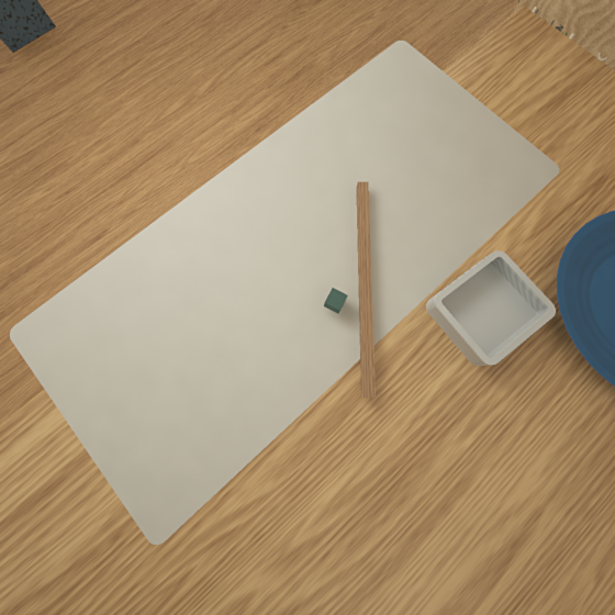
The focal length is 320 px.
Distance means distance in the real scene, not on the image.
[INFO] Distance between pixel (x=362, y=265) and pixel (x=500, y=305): 0.172 metres
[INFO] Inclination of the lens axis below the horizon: 77 degrees
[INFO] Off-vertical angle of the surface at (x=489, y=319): 90 degrees
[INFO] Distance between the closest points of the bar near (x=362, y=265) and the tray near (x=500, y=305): 0.069 metres
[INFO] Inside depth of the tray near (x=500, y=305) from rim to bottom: 0.021 metres
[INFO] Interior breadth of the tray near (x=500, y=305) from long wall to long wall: 0.083 metres
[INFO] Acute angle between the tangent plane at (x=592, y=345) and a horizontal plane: 17 degrees
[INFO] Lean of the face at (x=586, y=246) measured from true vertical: 73 degrees
